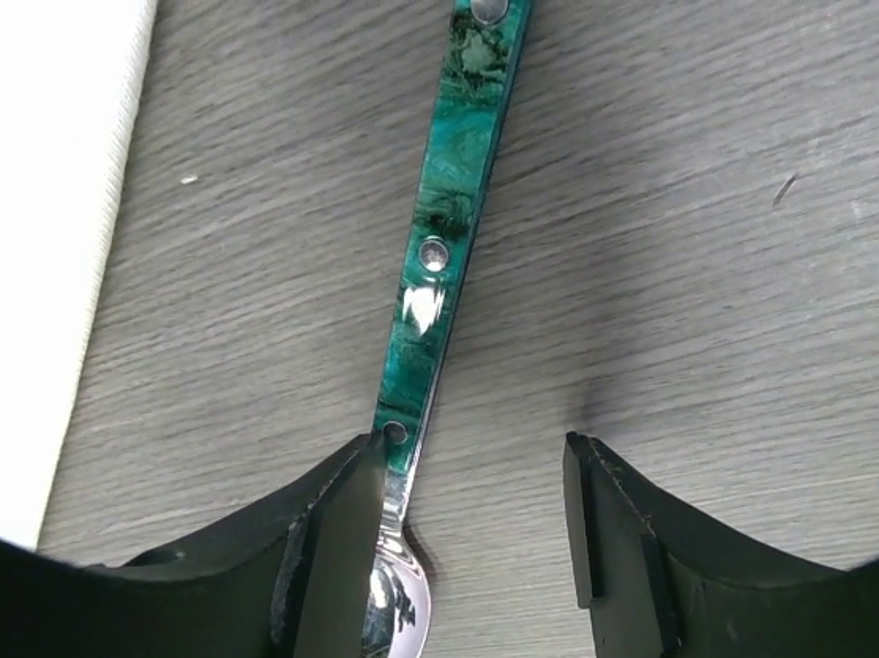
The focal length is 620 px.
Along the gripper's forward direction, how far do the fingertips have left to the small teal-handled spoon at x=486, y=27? 3 cm
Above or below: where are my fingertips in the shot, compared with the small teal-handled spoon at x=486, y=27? below
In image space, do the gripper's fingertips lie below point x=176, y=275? yes
